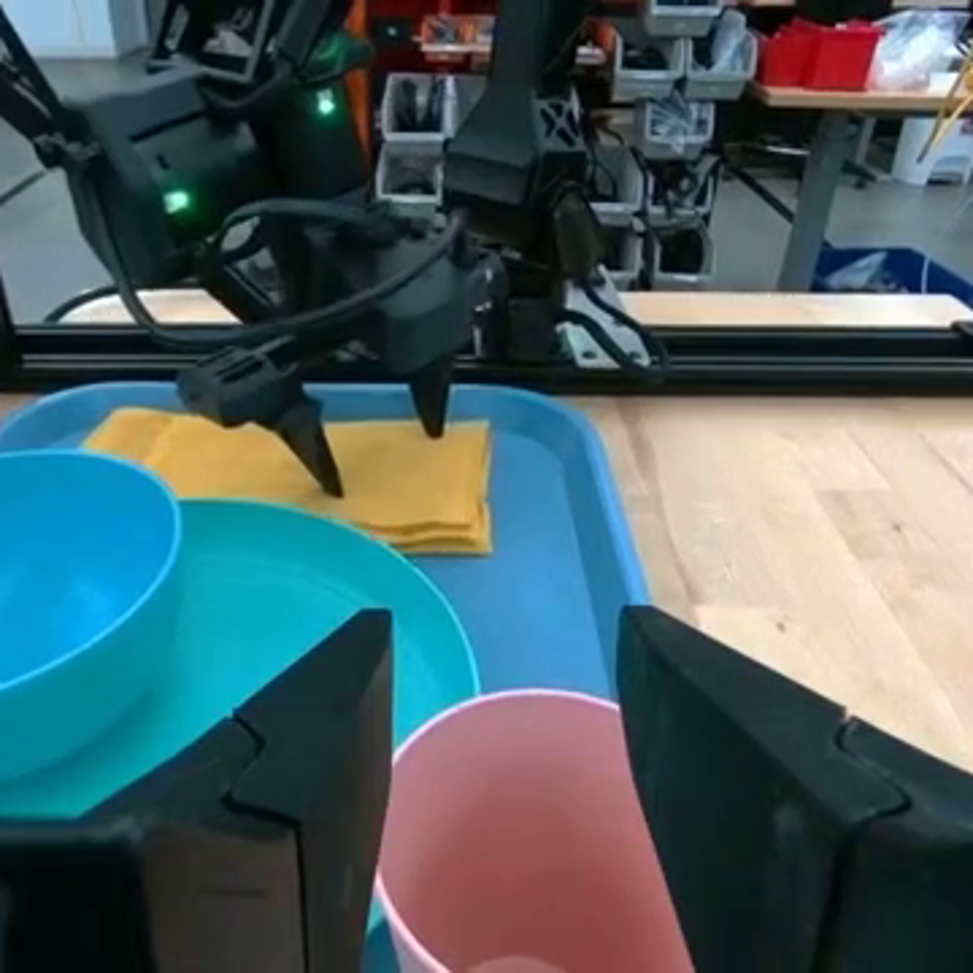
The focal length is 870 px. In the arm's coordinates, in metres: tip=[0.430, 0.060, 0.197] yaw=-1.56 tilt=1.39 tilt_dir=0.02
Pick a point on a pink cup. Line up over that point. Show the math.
Pink cup: pixel (528, 809)
Spot straight below the gripper: below the image
Offset right in the image ~ 0.016 m
Offset up in the image ~ 0.069 m
Image right, in the arm's axes = (cos(yaw), sin(yaw)) = (cos(-1.56), sin(-1.56)) = (0.011, -1.000)
Image up, in the arm's axes = (-sin(yaw), cos(yaw)) = (1.000, 0.011)
Move = offset right * image right + offset up * image up = 0.016 * (0.011, -1.000) + 0.069 * (1.000, 0.011) = (0.069, -0.015) m
Target = tip + move = (0.430, 0.060) + (0.069, -0.015) = (0.499, 0.045) m
Distance to move = sqrt(0.069**2 + (-0.015)**2) = 0.071 m
Lined up to begin with (within 0.02 m)? 0.071 >= 0.02, so no
